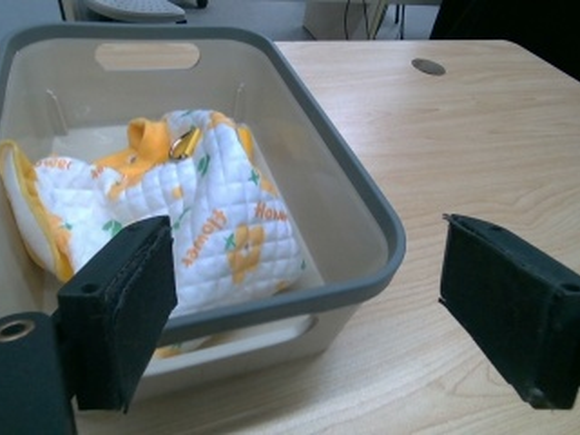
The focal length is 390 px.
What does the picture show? A robot gripper's dark jaws reach over the rim of a plastic basket holding a quilted, flower-patterned fabric item on a wooden table.
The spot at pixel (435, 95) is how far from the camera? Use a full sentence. The camera's distance to the spot at pixel (435, 95) comes out to 50.9 centimetres.
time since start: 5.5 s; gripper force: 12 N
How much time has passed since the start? 5.5 s have passed since the start.
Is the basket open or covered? Open at the top.
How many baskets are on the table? There is one basket on the table.
